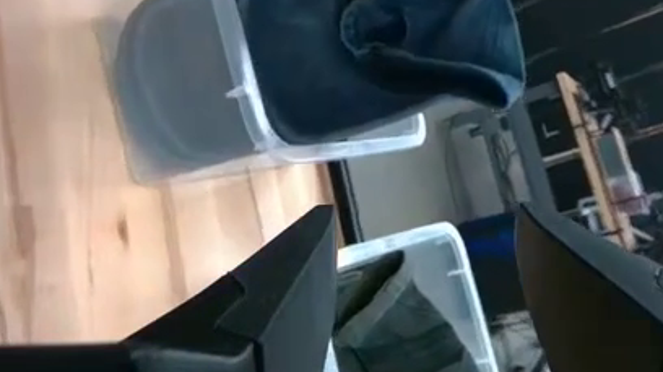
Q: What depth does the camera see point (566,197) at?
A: 3.06 meters.
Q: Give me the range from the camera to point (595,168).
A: 2.75 meters.
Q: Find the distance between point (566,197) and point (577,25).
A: 1.36 meters.
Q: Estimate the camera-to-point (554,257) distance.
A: 0.08 meters.
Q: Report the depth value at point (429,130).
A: 2.97 meters.
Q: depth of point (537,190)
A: 2.83 meters.
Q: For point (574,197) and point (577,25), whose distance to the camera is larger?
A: Point (577,25).
